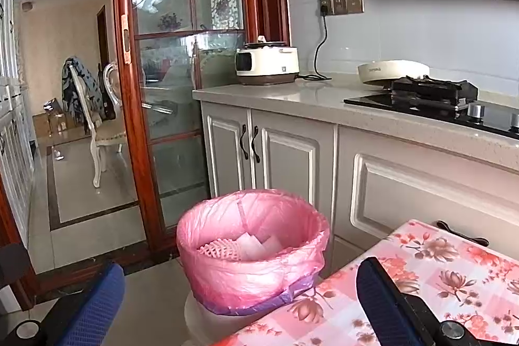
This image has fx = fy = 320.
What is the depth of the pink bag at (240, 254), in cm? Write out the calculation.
Physical size ≈ 22.6 cm
Edges: (184, 270), (329, 230)
Size in pixels = √((329 - 184)² + (270 - 230)²) = 150 px
Depth = focal length × physical size / size in pixels = 320 × 22.6 / 150 = 48.2 cm
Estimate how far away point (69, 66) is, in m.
2.296
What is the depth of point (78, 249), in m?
1.696
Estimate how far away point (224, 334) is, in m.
0.498
